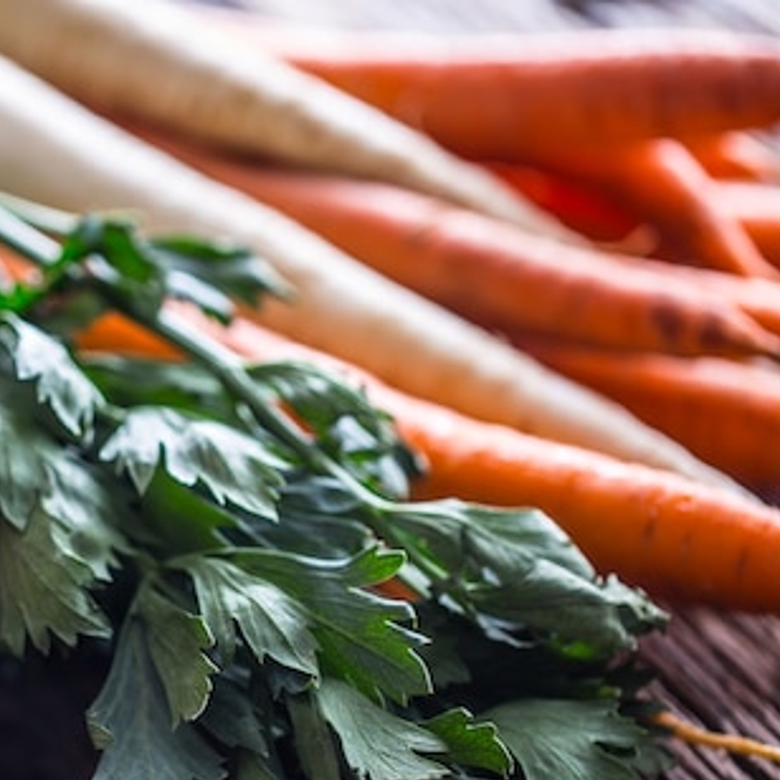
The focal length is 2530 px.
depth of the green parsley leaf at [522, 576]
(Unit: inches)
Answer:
I'd say 21.6 in.
